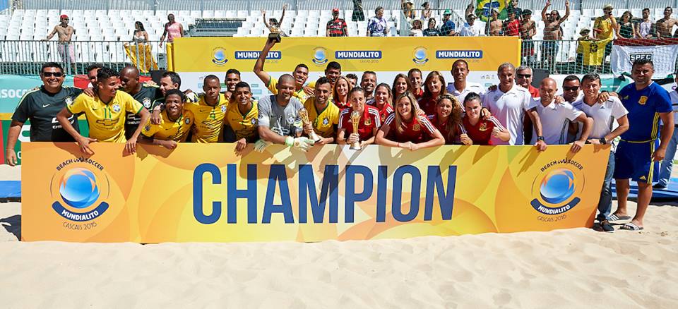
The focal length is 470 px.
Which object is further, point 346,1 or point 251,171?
point 346,1

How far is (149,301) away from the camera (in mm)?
3090

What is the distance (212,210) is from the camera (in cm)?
431

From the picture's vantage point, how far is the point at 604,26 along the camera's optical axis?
40.0ft

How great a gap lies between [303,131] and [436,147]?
1.24 metres

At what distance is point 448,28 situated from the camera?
43.9 feet

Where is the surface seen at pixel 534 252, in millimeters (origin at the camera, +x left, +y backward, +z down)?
(-1689, -4090, 846)

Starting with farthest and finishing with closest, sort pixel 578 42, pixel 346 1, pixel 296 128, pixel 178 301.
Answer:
pixel 346 1 → pixel 578 42 → pixel 296 128 → pixel 178 301

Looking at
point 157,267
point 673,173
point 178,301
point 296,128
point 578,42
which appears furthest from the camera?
point 578,42

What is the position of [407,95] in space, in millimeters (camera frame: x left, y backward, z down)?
(-631, -4332, -540)

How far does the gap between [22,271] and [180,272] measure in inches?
45.3

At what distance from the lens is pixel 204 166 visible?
167 inches

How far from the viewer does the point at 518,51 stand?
31.0 feet

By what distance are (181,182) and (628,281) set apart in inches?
146

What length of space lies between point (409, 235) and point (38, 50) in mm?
12176

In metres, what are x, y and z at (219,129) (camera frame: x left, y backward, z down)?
(1.17, -4.62, -0.24)

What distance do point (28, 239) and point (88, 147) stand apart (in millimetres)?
1005

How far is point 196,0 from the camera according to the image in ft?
63.5

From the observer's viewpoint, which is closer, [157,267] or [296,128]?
[157,267]

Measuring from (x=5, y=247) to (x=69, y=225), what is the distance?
50 cm

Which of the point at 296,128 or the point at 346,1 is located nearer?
the point at 296,128

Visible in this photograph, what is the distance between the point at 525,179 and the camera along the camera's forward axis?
15.0 ft

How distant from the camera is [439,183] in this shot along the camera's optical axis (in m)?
4.45
